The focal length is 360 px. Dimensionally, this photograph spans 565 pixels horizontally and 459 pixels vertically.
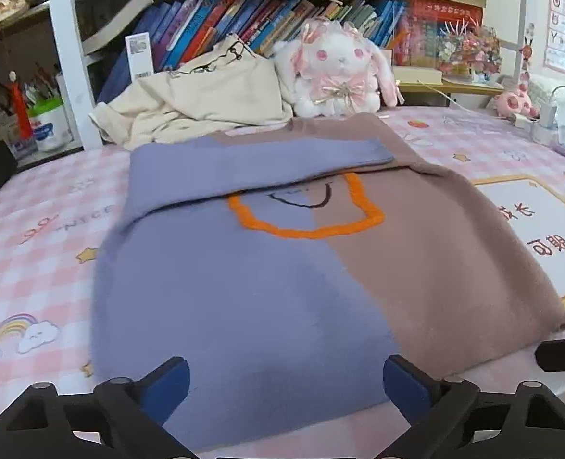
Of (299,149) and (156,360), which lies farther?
(299,149)

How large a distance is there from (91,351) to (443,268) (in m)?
0.271

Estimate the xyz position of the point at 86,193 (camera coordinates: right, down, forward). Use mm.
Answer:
(-259, -55, 427)

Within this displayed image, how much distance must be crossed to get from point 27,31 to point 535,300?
1.058 m

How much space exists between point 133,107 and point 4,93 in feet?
1.356

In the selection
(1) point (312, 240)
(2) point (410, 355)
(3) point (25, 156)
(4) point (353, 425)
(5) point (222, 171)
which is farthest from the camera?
(3) point (25, 156)

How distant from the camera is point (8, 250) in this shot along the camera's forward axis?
33.9 centimetres

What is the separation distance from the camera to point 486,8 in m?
0.652

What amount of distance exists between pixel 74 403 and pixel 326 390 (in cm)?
14.6

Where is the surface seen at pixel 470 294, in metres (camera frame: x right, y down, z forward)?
(0.142, 0.046, 0.241)

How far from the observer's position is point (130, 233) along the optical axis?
0.325m

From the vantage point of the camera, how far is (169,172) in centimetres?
39.8

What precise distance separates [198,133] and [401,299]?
41.8 cm

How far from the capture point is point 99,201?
40.7cm

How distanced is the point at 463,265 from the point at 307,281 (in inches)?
5.17

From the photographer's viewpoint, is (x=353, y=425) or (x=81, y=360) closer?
(x=353, y=425)

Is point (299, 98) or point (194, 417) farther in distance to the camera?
point (299, 98)

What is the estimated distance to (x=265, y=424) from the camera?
0.176 m

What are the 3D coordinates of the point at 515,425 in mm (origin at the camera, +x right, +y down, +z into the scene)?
(54, 43, 60)

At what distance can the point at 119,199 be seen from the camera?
0.405 metres

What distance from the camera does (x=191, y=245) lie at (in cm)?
30.3

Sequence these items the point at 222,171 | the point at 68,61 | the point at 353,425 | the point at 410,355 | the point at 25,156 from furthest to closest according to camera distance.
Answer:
the point at 25,156 → the point at 68,61 → the point at 222,171 → the point at 410,355 → the point at 353,425

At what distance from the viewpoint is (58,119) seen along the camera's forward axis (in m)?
0.582
